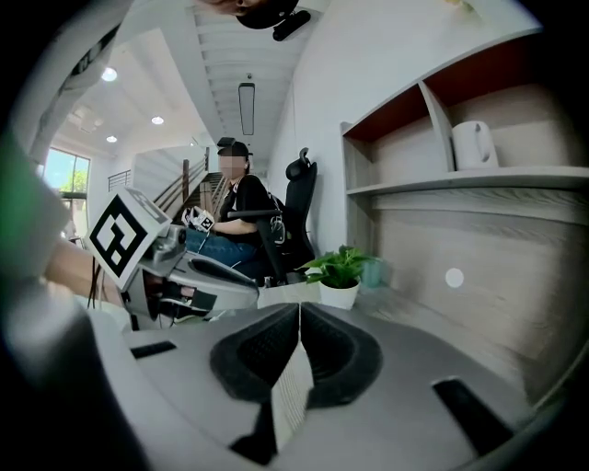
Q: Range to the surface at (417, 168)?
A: 30.4cm
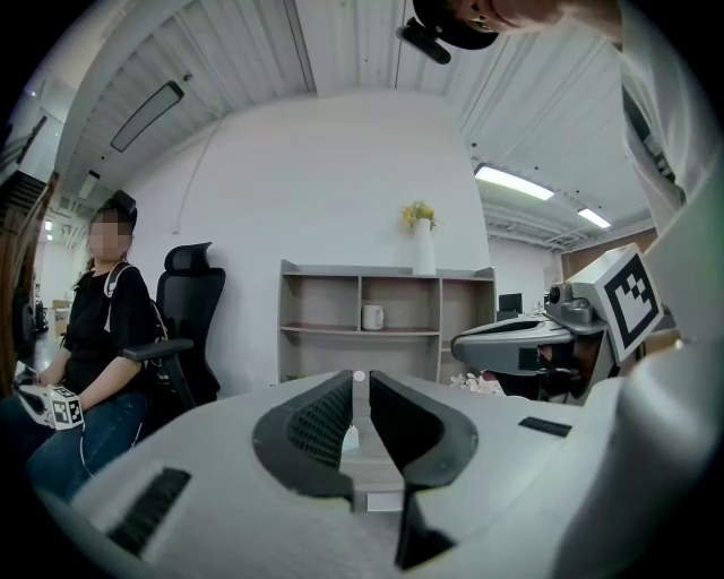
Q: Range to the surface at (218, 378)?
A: 72.5cm
